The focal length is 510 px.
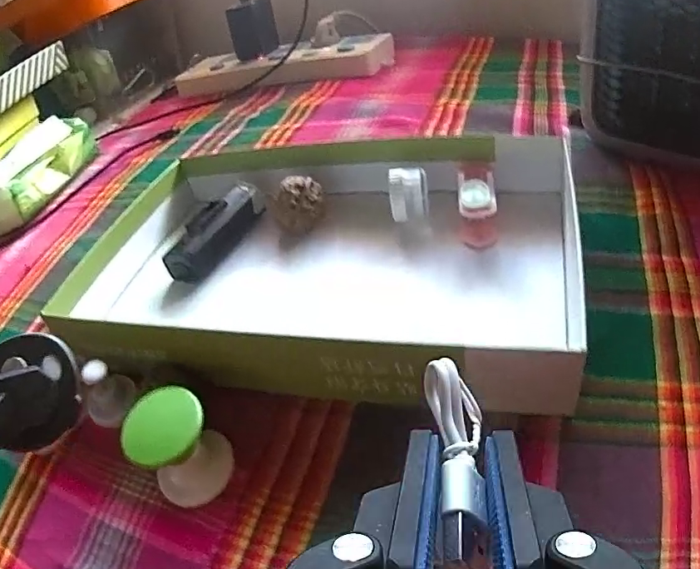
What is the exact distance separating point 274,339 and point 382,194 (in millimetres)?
144

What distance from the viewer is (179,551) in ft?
0.522

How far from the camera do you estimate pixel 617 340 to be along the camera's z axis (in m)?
0.183

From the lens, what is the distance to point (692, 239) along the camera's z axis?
21.7cm

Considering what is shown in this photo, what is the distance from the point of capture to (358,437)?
0.591ft

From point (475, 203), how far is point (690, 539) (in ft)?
0.560

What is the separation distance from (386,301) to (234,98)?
0.384 m

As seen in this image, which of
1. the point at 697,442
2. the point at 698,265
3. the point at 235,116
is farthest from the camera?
the point at 235,116

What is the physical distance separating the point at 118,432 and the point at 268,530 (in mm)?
91

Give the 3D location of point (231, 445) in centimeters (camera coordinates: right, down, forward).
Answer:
(-4.8, 6.1, 18.9)

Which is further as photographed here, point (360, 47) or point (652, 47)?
point (360, 47)

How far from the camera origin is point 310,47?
519mm

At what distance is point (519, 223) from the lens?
24.8 cm

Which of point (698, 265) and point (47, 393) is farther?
point (698, 265)

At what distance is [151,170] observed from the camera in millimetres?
413

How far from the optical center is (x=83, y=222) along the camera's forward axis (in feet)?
1.238

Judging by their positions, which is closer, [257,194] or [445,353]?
[445,353]

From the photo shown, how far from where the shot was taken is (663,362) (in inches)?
6.69

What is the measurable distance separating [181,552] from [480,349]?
127 millimetres

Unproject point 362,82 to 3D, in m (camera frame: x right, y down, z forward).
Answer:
(0.005, -0.191, 0.463)

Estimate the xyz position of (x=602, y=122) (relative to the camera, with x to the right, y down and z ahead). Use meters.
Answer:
(0.149, -0.102, 0.273)

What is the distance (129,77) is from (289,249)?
529mm

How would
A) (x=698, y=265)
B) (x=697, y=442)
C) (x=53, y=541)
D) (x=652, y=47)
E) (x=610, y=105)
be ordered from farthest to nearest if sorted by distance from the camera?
(x=610, y=105)
(x=652, y=47)
(x=698, y=265)
(x=53, y=541)
(x=697, y=442)
